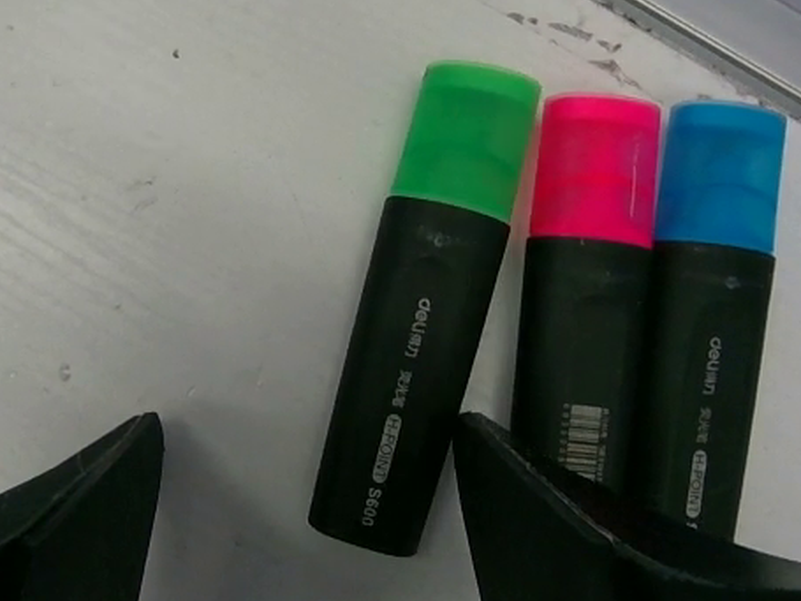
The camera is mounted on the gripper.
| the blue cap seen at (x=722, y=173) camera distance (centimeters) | 15 |
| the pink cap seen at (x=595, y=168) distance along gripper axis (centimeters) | 4 |
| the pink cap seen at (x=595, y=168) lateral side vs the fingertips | right |
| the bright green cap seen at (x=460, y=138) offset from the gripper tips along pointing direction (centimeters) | 4 |
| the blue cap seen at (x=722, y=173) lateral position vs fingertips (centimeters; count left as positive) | -9 |
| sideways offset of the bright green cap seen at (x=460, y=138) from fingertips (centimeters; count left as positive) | -3 |
